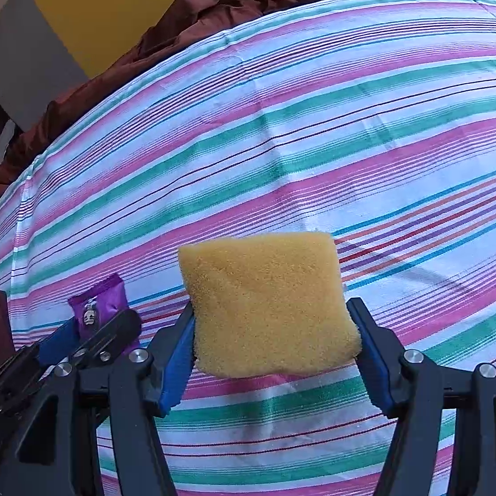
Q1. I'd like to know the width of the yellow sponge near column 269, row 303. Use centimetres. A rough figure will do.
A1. Looks like 5 cm.

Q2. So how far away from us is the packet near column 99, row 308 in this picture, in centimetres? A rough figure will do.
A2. Roughly 14 cm from the viewpoint.

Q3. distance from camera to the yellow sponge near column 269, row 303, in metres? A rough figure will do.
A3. Its depth is about 0.09 m.

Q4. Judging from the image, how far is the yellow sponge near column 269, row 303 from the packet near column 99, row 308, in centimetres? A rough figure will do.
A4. The distance is about 12 cm.

